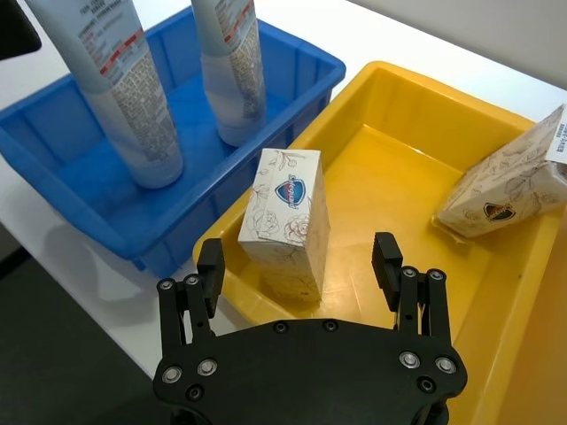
So is pixel (x=352, y=93) further from the camera than 56 cm, would you say?
=> no
Which of the two, the blue bin near (x=89, y=213) or pixel (x=24, y=188), is further from the camera?
=> pixel (x=24, y=188)
Which of pixel (x=27, y=243) and pixel (x=16, y=388) is the camera farther from?
=> pixel (x=16, y=388)
